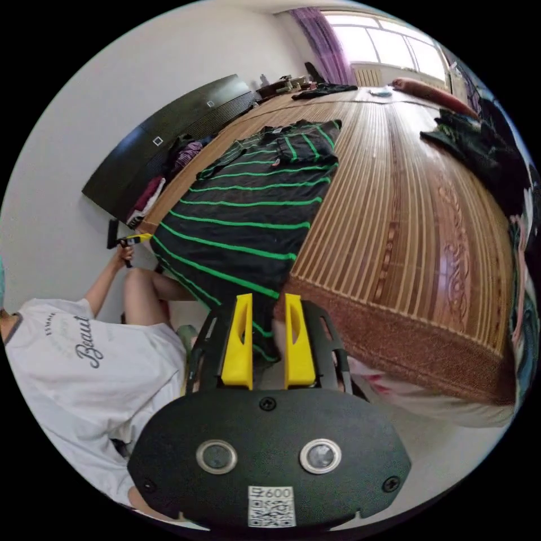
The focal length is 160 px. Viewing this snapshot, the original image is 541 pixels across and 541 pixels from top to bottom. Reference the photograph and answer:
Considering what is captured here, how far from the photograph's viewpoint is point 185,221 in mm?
590

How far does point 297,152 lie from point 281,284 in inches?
20.01

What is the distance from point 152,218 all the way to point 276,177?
0.916m

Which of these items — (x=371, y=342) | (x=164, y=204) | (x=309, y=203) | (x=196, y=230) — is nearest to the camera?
(x=371, y=342)

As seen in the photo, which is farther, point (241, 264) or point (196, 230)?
point (196, 230)

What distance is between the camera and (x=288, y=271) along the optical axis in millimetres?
300

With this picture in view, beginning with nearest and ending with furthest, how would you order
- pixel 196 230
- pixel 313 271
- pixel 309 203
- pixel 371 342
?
1. pixel 371 342
2. pixel 313 271
3. pixel 309 203
4. pixel 196 230

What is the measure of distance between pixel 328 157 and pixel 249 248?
14.39 inches

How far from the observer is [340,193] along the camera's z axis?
329 mm

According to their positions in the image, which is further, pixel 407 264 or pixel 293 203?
pixel 293 203

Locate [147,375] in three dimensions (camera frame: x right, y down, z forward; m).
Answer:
(-0.381, 0.312, 0.357)

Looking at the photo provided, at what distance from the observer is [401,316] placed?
0.563 ft

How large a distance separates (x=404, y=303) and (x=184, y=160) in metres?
1.700

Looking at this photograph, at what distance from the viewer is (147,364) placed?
0.387 m

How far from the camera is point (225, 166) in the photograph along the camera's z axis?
668mm

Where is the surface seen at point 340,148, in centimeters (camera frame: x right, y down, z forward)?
(24.5, -43.5, 40.5)

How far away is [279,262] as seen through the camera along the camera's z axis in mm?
314

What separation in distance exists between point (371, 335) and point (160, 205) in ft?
4.169

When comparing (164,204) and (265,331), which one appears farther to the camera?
(164,204)

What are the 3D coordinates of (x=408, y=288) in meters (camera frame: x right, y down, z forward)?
(0.208, 0.017, 0.180)

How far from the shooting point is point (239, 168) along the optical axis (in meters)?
0.584

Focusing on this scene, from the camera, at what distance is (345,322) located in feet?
0.727

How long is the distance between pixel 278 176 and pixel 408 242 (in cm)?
42.0
